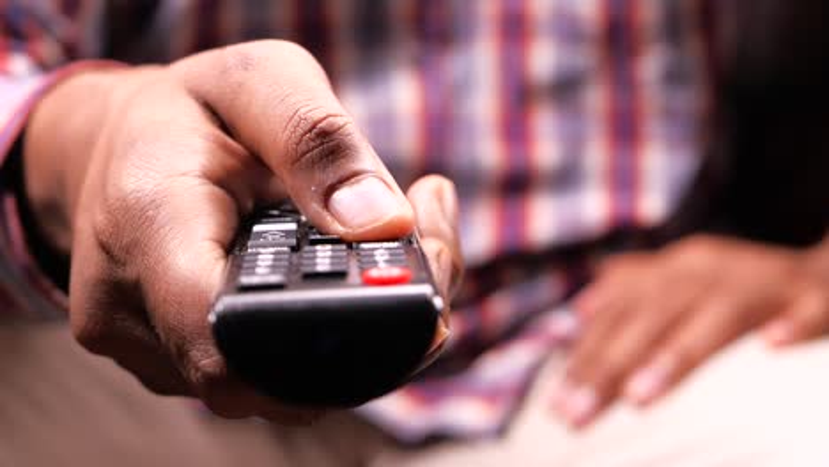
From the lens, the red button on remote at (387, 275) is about 358 mm away.
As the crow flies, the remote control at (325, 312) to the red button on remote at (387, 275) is 19 mm.
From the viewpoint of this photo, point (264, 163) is 419 mm away.
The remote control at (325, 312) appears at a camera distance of 346 mm.
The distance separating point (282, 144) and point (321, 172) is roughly 13 mm.
